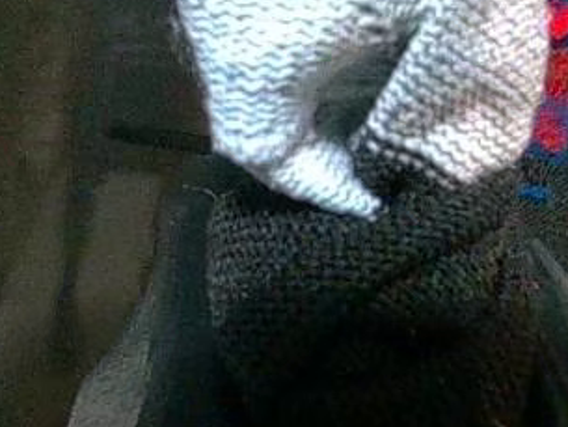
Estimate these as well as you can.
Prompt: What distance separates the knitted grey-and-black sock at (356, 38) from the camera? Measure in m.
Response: 0.056m

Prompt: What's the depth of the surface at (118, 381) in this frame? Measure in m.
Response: 0.065m

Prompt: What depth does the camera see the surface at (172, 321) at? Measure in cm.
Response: 6.5cm

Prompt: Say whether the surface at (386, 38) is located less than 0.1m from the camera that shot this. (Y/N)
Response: Y

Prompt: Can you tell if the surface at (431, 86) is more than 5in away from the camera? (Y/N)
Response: N

